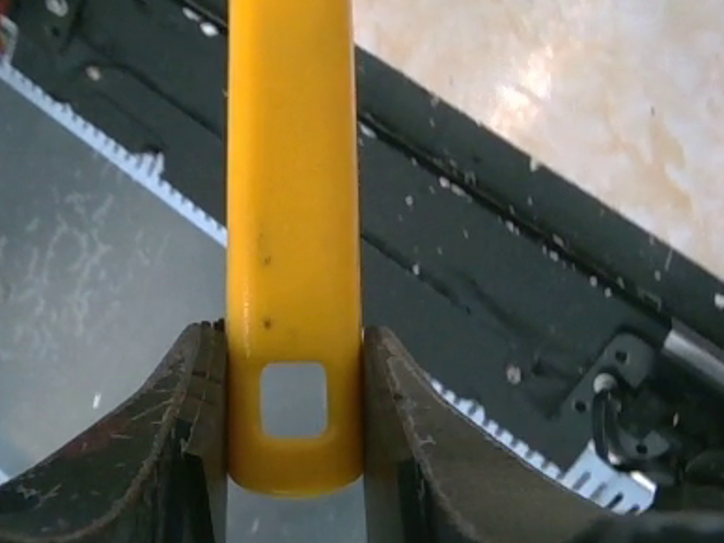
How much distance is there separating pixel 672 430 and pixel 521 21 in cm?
24.3

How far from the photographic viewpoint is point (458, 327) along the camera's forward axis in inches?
19.74

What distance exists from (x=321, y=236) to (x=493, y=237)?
358 mm

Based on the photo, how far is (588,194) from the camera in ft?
1.506

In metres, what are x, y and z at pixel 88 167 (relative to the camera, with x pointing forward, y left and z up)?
(0.583, 0.203, 0.077)

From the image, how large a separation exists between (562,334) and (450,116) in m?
0.143

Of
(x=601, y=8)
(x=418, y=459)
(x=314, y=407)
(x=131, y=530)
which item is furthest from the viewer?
(x=601, y=8)

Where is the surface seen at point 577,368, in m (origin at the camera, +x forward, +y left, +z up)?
(0.483, -0.125, -0.056)

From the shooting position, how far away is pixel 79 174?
590 millimetres

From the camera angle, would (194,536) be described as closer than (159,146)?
Yes

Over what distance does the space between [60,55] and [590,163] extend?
0.374 m

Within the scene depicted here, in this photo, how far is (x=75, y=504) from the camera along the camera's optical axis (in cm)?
6.7

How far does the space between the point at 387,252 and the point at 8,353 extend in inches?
14.64

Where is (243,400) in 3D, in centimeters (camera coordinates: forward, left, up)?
(12.9, 1.9, -2.0)

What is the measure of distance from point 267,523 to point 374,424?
525 mm

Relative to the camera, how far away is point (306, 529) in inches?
23.53

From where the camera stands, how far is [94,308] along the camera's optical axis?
0.622 meters

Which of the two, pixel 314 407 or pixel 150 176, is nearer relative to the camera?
pixel 314 407

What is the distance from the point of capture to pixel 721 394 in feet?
1.482

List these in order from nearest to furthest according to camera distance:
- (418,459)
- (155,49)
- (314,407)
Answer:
(418,459)
(314,407)
(155,49)

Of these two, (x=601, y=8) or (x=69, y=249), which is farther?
(x=69, y=249)

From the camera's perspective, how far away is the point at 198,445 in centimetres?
9.1

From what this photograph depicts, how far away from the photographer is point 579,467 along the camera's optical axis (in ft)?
1.643
